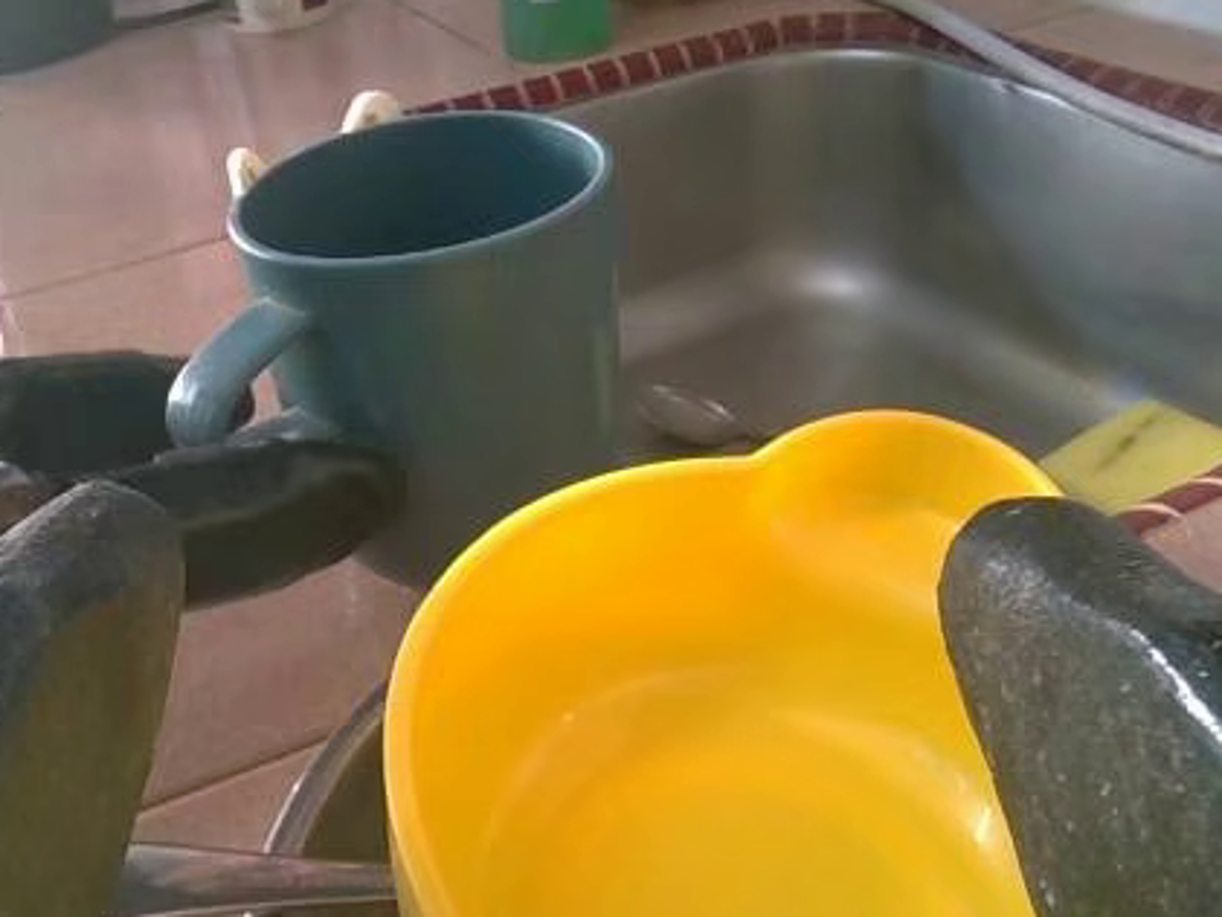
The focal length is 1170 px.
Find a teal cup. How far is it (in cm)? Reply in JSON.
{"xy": [428, 259], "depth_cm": 21.7}
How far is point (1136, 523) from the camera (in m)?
0.28
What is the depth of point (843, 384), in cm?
62.9
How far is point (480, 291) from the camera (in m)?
0.22
